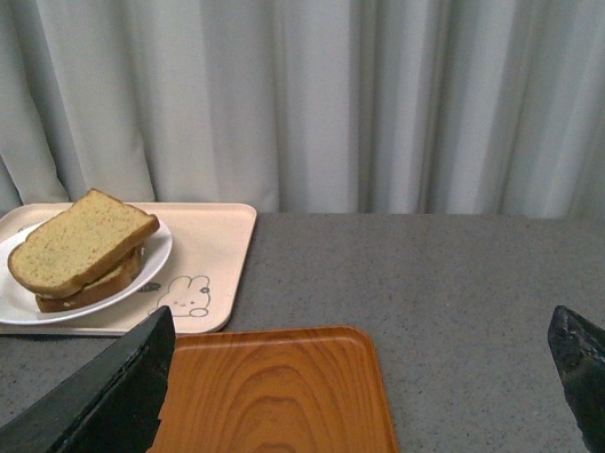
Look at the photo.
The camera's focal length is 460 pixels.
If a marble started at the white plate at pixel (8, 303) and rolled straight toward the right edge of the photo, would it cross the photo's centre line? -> Yes.
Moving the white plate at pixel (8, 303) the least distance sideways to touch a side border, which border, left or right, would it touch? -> Left.
